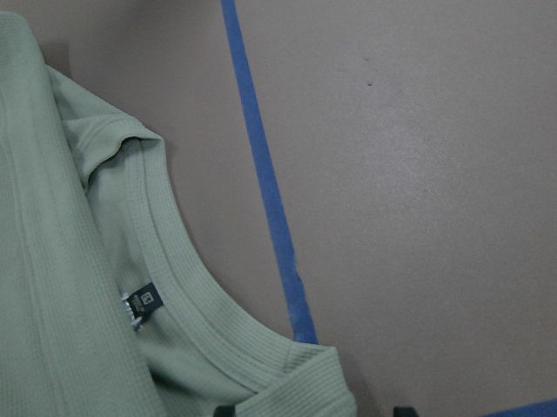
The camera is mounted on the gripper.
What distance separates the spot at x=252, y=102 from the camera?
~10.0 in
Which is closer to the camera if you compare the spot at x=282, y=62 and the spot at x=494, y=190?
The spot at x=494, y=190
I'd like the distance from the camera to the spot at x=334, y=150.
~9.0 in
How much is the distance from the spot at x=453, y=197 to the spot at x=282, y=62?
~5.5 in
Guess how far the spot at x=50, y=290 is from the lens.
~8.4 in
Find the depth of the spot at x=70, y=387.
~7.4 in
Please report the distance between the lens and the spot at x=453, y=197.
~7.9 in
